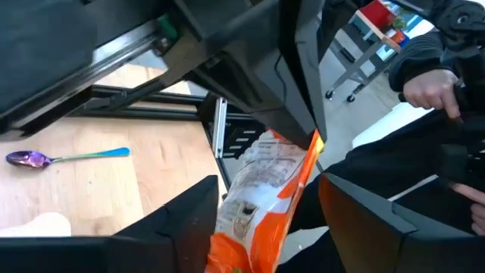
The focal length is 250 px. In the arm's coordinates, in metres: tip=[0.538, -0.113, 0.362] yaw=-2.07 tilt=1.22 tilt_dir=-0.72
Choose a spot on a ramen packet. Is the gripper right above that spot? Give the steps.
Ramen packet: at (256, 209)
Where the gripper would land: (243, 204)
Offset right in the picture ≈ 0.006 m
Offset up in the picture ≈ -0.002 m
Picture right, in the arm's axes = (cos(yaw), sin(yaw)) = (cos(-2.07), sin(-2.07)) = (-0.479, -0.878)
Picture up, in the arm's axes = (-sin(yaw), cos(yaw)) = (0.878, -0.479)
Move = offset right × picture right + offset up × picture up = 0.006 × (-0.479, -0.878) + (-0.002) × (0.878, -0.479) = (-0.005, -0.004) m
New position = tip + move = (0.538, -0.113) + (-0.005, -0.004) = (0.533, -0.117) m
Length of the move = √((-0.005)² + (-0.004)²) = 0.006 m
Lined up (within 0.02 m)? 0.006 < 0.02, so yes
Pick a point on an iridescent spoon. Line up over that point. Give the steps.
Iridescent spoon: at (29, 158)
Where the gripper would land: (243, 204)
Offset right in the picture ≈ -0.201 m
Offset up in the picture ≈ 0.183 m
Picture right, in the arm's axes = (cos(yaw), sin(yaw)) = (cos(-2.07), sin(-2.07)) = (-0.479, -0.878)
Picture up, in the arm's axes = (-sin(yaw), cos(yaw)) = (0.878, -0.479)
Move = offset right × picture right + offset up × picture up = -0.201 × (-0.479, -0.878) + 0.183 × (0.878, -0.479) = (0.257, 0.089) m
New position = tip + move = (0.538, -0.113) + (0.257, 0.089) = (0.795, -0.024) m
Length of the move = √(0.257² + 0.089²) = 0.272 m
Lined up already (within 0.02 m)? 0.272 ≥ 0.02, so no
